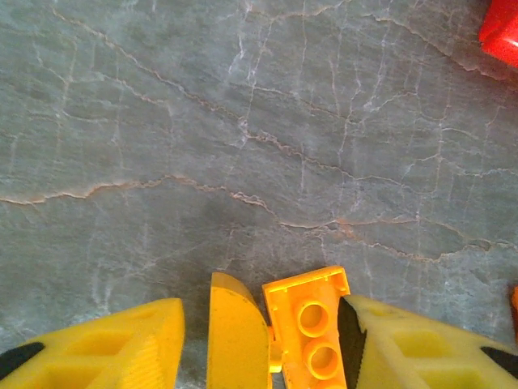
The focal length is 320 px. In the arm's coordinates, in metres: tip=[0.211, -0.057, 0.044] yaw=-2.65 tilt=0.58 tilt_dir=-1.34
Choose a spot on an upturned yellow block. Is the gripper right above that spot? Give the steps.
Upturned yellow block: pixel (312, 323)
Where the gripper would land: (256, 308)
Gap right in the image ≈ 0.025 m
Gap up in the image ≈ -0.011 m
Image right, in the arm's axes = (cos(yaw), sin(yaw)) = (cos(-2.65), sin(-2.65)) = (-0.882, -0.472)
Image up, in the arm's axes = (-sin(yaw), cos(yaw)) = (0.472, -0.882)
Move = gap right × image right + gap up × image up = 0.025 × (-0.882, -0.472) + (-0.011) × (0.472, -0.882) = (-0.027, -0.002) m
Goal = tip + move = (0.211, -0.057) + (-0.027, -0.002) = (0.184, -0.059) m
Length of the move = √((-0.027)² + (-0.002)²) = 0.027 m
Lined up (within 0.02 m)? 0.027 ≥ 0.02, so no
